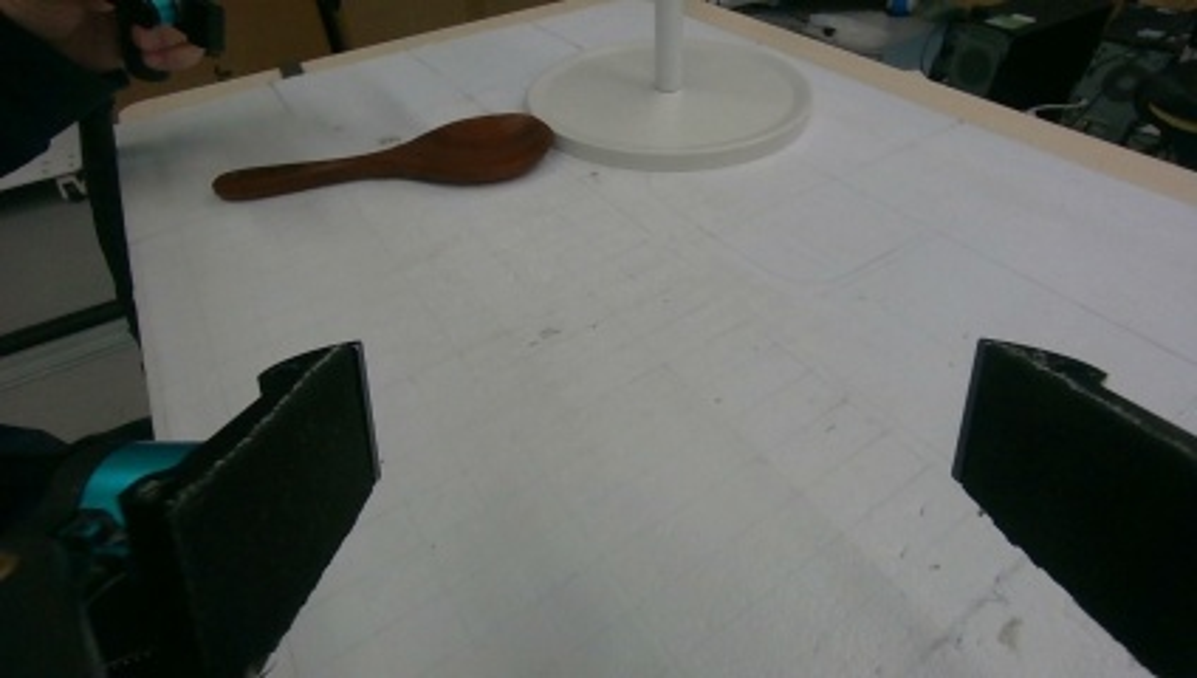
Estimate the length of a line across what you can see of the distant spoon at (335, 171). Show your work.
Actual size ≈ 21.8 cm
Opposite edges: (213, 189), (554, 140)
Size in pixels = sqrt((554 - 213)^2 + (189 - 140)^2) = 345 px
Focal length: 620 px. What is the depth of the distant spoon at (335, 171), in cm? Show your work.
Distance from the camera = focal length * actual size / size in pixels = 620 * 21.8 / 345 = 39.2 cm
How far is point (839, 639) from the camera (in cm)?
18.2
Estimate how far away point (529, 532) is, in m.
0.21
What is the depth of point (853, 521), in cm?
20.9
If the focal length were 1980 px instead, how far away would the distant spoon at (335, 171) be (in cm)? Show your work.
Distance from the camera = focal length * actual size / size in pixels = 1980 * 21.8 / 345 = 125.1 cm
